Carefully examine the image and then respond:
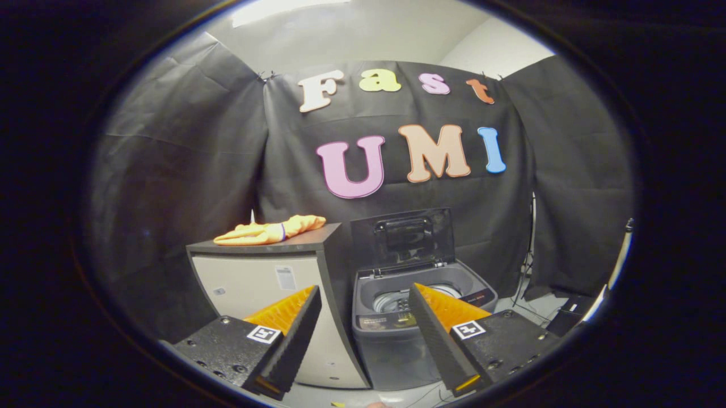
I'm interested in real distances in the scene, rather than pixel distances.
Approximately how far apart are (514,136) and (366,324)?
1.326m

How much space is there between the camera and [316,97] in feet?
2.629

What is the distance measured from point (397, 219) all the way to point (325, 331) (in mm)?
440

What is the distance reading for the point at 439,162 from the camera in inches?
31.53

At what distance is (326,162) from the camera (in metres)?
0.824

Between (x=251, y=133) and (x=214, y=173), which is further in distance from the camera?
(x=251, y=133)

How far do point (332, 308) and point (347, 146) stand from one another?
752mm

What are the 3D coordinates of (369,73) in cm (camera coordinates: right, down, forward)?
(1.0, -92.5, 79.8)

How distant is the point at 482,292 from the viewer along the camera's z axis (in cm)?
39.1

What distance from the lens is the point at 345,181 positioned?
2.724ft

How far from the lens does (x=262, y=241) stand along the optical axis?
30.3 cm

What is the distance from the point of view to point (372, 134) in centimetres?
80.1

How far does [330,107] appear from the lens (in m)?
0.800

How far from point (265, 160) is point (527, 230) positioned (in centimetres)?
158.5

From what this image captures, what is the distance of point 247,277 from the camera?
30.5 centimetres

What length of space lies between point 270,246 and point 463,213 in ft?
2.764

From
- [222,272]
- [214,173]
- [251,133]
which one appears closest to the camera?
[222,272]

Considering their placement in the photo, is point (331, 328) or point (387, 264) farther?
point (387, 264)

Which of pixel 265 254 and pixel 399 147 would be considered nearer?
pixel 265 254

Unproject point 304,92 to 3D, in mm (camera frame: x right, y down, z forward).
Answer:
(-356, -774, 797)

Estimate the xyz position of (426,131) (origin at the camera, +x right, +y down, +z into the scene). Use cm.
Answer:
(28.7, -44.5, 79.7)

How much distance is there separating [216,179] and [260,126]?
42.3cm

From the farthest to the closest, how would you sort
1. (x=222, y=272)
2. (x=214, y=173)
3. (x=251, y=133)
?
(x=251, y=133) > (x=214, y=173) > (x=222, y=272)
